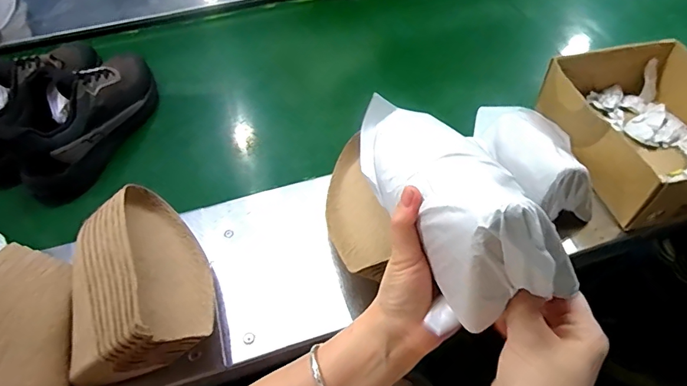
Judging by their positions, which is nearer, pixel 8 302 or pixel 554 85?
pixel 8 302

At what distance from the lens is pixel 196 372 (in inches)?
19.84

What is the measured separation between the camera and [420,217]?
0.319 metres

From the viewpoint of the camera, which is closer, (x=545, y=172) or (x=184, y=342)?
(x=184, y=342)

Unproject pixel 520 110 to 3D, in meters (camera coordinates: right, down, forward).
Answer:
(0.278, -0.129, 0.696)

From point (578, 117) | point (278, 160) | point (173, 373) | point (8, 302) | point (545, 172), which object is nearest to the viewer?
point (8, 302)

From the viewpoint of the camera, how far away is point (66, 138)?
650mm

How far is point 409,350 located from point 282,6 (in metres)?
0.880

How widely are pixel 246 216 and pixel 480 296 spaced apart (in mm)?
421

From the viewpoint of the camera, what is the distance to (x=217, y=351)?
51.6cm

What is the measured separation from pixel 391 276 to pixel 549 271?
111 millimetres

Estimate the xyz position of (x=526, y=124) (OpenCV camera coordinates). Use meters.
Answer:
(0.266, -0.101, 0.649)

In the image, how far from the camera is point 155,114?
791 mm

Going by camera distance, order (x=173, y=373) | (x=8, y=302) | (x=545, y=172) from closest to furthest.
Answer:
(x=8, y=302) → (x=173, y=373) → (x=545, y=172)

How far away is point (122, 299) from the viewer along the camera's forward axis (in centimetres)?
43.7

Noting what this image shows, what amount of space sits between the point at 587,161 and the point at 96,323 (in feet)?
2.114

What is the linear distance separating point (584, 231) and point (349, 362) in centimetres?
42.3

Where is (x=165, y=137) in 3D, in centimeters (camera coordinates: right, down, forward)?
(-30.8, -9.6, 76.6)

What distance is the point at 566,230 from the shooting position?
616 mm

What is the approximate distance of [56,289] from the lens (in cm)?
48.3

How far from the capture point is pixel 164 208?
1.843ft

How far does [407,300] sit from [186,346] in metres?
0.274

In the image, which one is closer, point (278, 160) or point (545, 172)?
point (545, 172)
